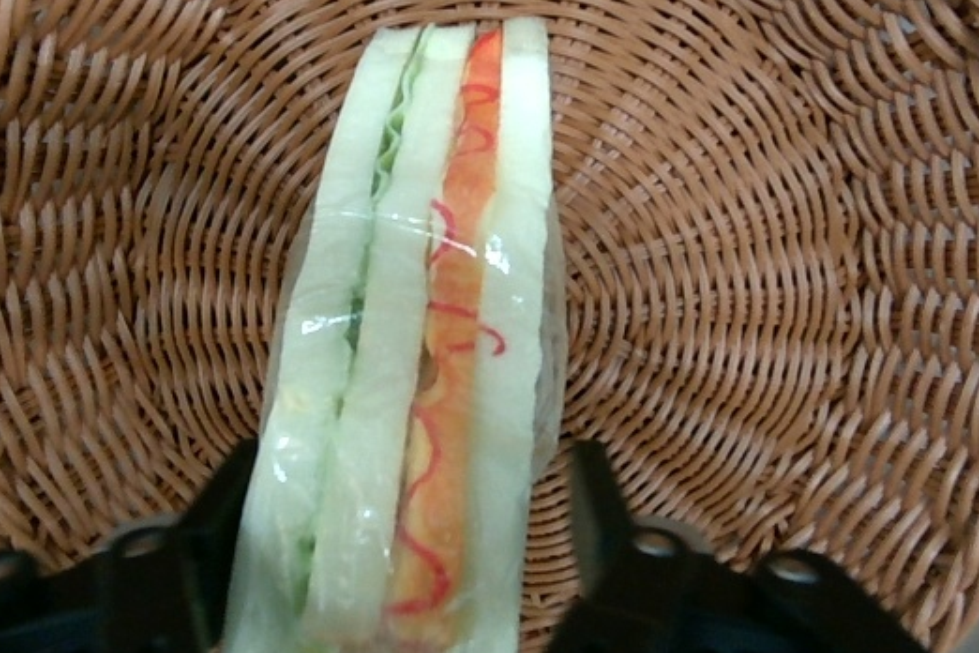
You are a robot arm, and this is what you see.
Prompt: Can you tell which is nearer the fingertips, the wrapped sandwich at (426, 303) or the reddish-brown wicker basket at (775, 151)?
Response: Closest is the wrapped sandwich.

